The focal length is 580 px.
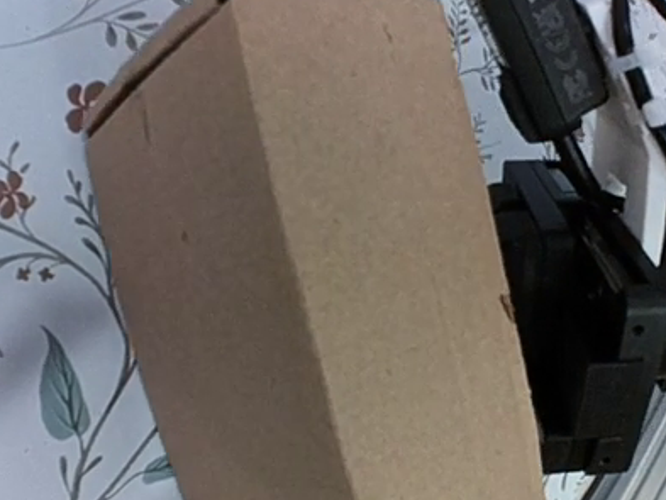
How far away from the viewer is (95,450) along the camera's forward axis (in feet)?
0.51

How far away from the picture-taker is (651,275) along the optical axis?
0.421 feet

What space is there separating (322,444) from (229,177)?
49mm

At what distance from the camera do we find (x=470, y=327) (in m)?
0.11

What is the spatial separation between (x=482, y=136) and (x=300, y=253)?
0.18 meters

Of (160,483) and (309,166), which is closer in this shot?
(309,166)

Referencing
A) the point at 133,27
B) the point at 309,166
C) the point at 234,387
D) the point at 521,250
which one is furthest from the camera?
the point at 133,27

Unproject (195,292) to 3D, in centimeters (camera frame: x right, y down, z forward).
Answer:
(-2.9, 0.9, 11.9)

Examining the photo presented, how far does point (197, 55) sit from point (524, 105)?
0.08 metres

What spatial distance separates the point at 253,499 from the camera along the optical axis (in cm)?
12.4

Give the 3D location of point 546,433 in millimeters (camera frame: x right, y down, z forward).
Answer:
(60, 52, 150)

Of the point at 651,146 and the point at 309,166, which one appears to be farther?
the point at 651,146

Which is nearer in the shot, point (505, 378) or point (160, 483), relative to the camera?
point (505, 378)

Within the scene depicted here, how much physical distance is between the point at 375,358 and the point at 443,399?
0.02m

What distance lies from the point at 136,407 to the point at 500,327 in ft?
0.36

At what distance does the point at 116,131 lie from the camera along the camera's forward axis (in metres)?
0.13

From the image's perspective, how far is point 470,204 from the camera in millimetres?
109

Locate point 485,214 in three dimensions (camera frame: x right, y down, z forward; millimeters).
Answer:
(30, -7, 111)

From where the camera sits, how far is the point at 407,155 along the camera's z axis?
0.335 feet

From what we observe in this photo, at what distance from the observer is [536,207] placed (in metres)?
0.16

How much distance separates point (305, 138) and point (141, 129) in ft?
0.16

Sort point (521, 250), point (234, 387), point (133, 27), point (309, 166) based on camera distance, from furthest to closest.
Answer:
point (133, 27) > point (521, 250) > point (234, 387) > point (309, 166)

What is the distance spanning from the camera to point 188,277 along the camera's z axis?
11.9 centimetres
